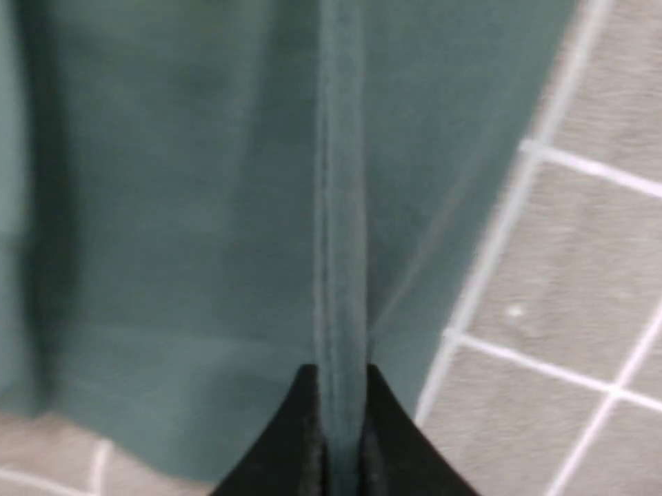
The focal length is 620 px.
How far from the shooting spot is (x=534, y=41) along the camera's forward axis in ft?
0.384

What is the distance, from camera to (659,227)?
131 millimetres

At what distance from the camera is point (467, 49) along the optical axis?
4.68 inches

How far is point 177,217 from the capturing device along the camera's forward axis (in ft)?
0.471

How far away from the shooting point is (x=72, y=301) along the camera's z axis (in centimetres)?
15.7

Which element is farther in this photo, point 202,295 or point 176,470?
point 176,470

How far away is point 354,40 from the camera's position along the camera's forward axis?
0.122 meters

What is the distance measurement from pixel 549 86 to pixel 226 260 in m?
0.079

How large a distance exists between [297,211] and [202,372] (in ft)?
0.169

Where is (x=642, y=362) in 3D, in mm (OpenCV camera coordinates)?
(72, 27, 145)

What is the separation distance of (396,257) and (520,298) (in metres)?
0.031

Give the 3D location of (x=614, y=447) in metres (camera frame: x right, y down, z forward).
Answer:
(0.070, 0.049, 0.155)

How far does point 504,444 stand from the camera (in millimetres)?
159

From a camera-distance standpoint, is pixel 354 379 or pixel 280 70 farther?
pixel 280 70

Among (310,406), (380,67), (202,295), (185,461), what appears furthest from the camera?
(185,461)

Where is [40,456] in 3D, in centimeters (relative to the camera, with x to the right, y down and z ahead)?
(-8.6, 6.2, 18.3)

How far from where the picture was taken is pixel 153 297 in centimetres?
15.2

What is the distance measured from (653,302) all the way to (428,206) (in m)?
0.055

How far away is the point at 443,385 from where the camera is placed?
0.505 ft

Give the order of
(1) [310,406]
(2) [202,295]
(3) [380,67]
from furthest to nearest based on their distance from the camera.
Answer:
(2) [202,295] > (3) [380,67] > (1) [310,406]

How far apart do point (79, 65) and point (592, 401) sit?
0.140 meters

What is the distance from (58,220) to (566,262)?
0.384ft
